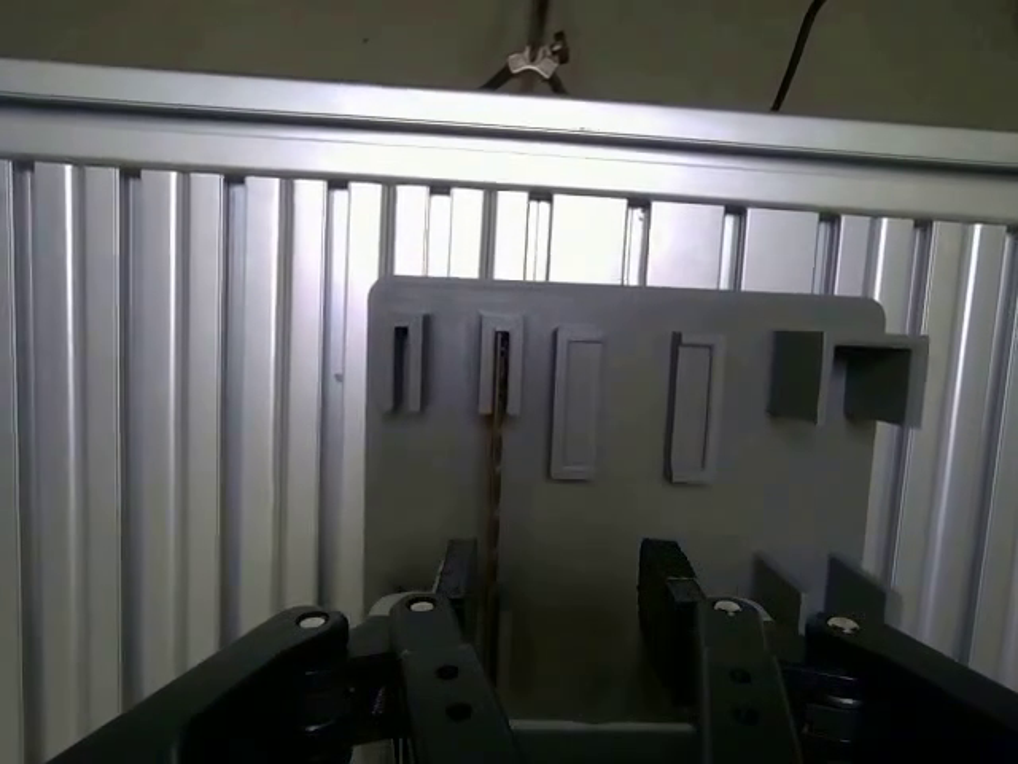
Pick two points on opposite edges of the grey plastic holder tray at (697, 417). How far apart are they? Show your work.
Physical span ≈ 20.4 cm
Opposite edges: (366, 492), (865, 513)
Span in the image = √((865 - 366)² + (513 - 492)²) = 499 px
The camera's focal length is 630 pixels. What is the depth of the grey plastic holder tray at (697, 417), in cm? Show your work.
Distance from the camera = focal length · physical span / span in the image = 630 · 20.4 / 499 = 25.8 cm
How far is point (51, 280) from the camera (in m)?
0.24
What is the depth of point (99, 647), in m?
0.26
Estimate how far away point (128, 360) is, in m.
0.25
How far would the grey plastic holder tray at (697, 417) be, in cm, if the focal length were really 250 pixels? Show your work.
Distance from the camera = focal length · physical span / span in the image = 250 · 20.4 / 499 = 10.2 cm
